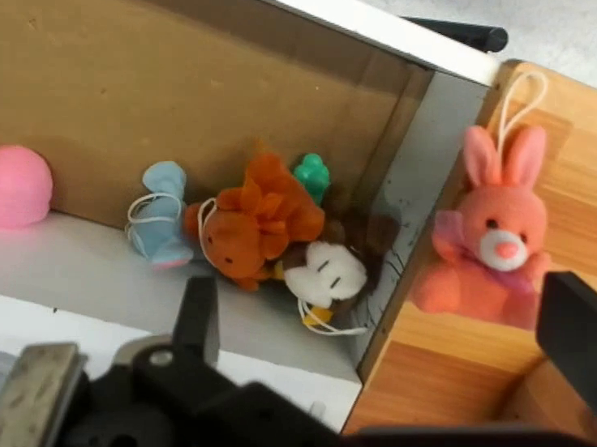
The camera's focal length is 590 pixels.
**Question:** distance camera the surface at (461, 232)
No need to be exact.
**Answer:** The surface at (461, 232) sits about 23 centimetres away.

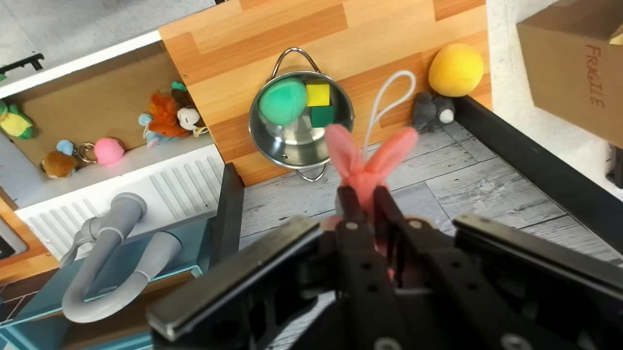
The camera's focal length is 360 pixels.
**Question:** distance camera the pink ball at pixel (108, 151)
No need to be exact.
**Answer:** The pink ball at pixel (108, 151) sits about 56 centimetres away.

